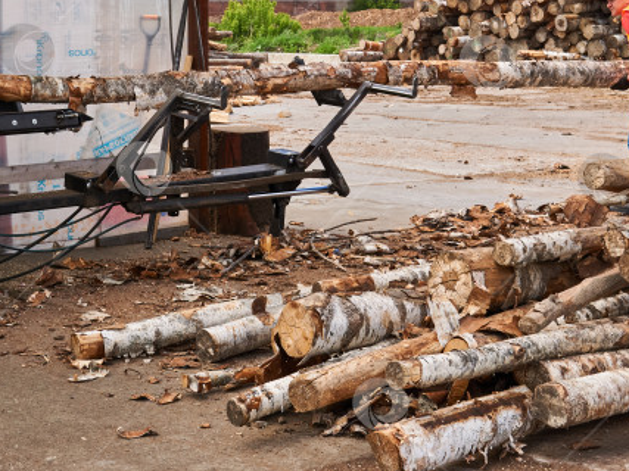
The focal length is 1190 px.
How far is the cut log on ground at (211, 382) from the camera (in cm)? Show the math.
Endpoints: (181, 382), (235, 371)
Physical span ≈ 26.7 cm
Span in the image = √((235 − 181)² + (382 − 371)²) = 55 px
Distance = focal length × physical span ÷ span in the image = 1190 × 26.7 ÷ 55 = 577.7 cm
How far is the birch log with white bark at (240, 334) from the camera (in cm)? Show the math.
Endpoints: (195, 349), (273, 328)
Physical span ≈ 40.9 cm
Span in the image = √((273 − 195)² + (349 − 328)²) = 81 px
Distance = focal length × physical span ÷ span in the image = 1190 × 40.9 ÷ 81 = 600.9 cm
